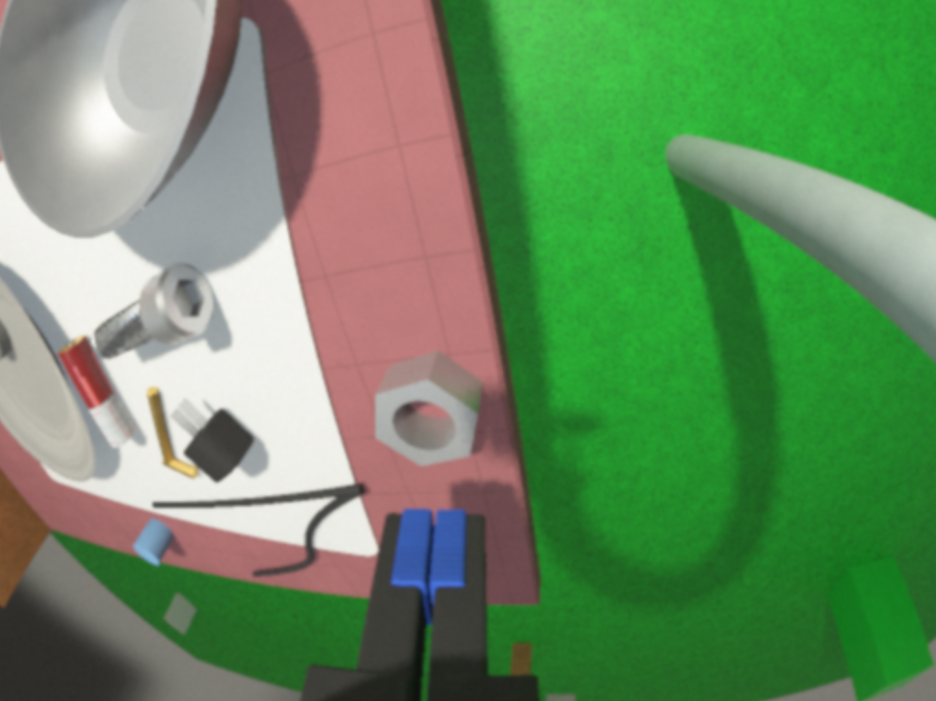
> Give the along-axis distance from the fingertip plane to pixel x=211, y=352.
7.1 cm.
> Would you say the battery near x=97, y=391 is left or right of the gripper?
Left.
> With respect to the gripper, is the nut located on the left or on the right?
Left.
